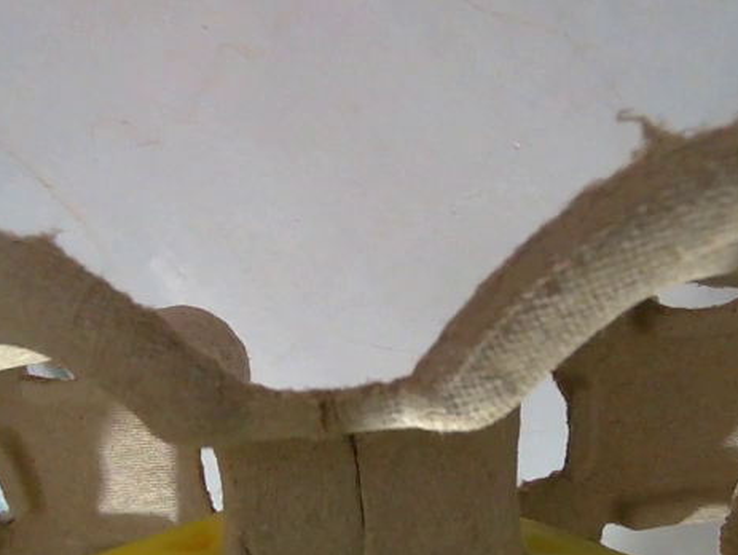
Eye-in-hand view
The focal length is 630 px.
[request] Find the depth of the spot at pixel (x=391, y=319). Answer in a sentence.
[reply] It's roughly 27.5 cm from the lens.
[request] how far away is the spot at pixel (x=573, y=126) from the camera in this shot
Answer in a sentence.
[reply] I'd say 26.0 cm.
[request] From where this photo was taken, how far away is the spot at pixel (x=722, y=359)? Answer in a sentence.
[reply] The camera is 9.2 cm from the spot at pixel (x=722, y=359).
